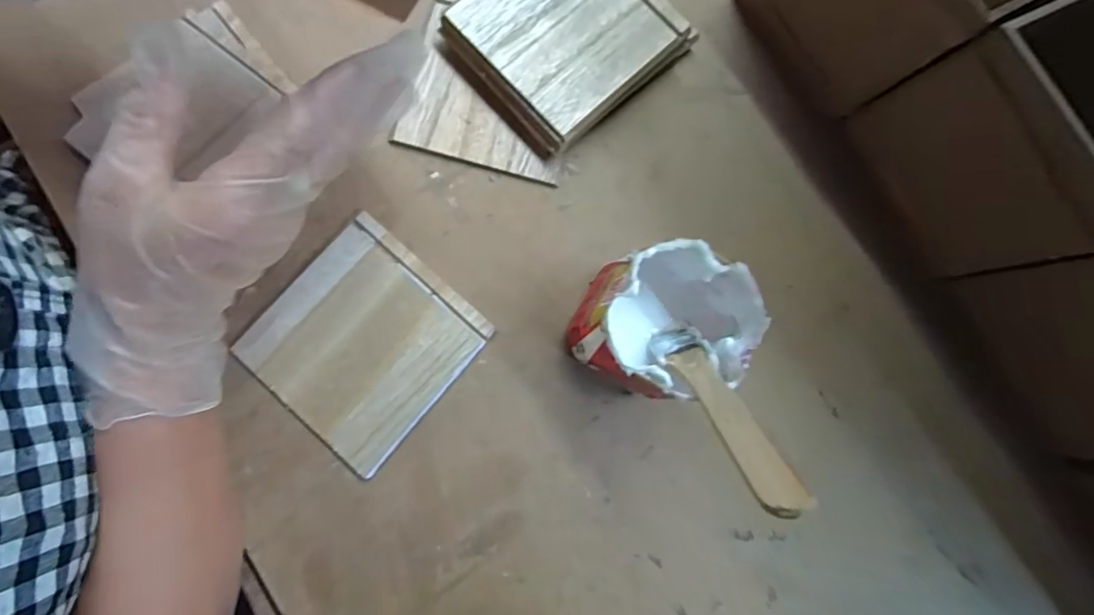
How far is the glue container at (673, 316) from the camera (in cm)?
28.3
